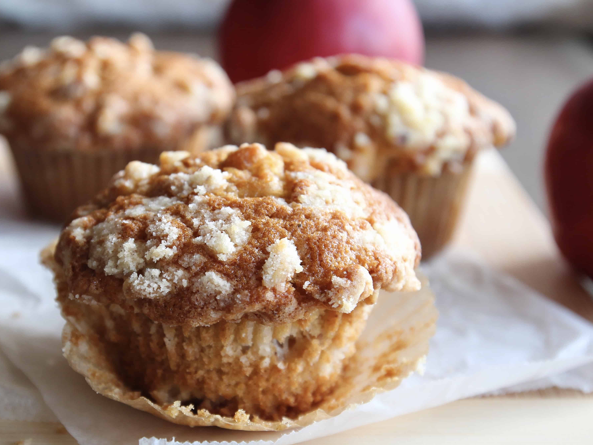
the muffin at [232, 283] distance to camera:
22.6 cm
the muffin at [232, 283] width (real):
7.9 cm
